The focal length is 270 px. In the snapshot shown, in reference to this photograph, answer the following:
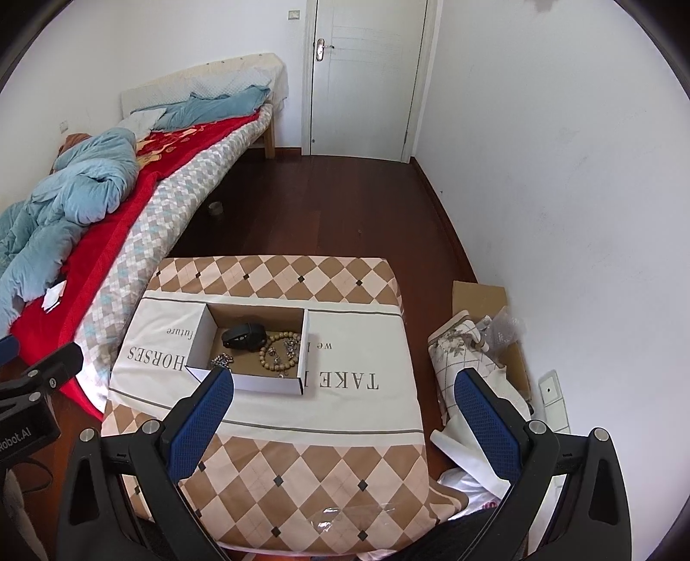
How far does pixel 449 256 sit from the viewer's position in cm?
135.3

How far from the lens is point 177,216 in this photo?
0.714m

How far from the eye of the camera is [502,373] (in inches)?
28.75

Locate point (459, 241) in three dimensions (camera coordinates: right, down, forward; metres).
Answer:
(0.619, -0.282, 1.308)

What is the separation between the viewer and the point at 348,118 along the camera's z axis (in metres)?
1.807

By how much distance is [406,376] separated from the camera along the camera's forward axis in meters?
0.430

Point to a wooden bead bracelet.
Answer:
(280, 351)

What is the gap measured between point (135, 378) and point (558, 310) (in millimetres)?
1053

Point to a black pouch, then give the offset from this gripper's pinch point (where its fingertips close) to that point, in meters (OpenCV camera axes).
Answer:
(244, 335), offset (-0.160, 0.031, 0.276)

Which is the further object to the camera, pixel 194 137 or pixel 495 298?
pixel 194 137

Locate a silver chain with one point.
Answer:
[221,359]

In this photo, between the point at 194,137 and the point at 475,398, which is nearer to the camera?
the point at 475,398

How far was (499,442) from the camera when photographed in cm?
6.8

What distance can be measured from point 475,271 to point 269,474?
45.54 inches

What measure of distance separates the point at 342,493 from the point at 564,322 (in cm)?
71.3

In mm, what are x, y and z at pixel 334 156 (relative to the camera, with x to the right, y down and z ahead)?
(-70, -1190, 2085)

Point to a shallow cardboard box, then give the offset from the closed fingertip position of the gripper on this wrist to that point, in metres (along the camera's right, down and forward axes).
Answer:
(268,383), offset (-0.109, 0.092, 0.228)

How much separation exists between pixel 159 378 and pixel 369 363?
381 mm

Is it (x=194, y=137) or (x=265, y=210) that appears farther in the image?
(x=265, y=210)

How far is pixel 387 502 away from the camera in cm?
29.3

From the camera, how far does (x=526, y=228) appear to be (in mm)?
748

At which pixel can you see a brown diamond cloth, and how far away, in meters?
(311, 471), 0.321 meters
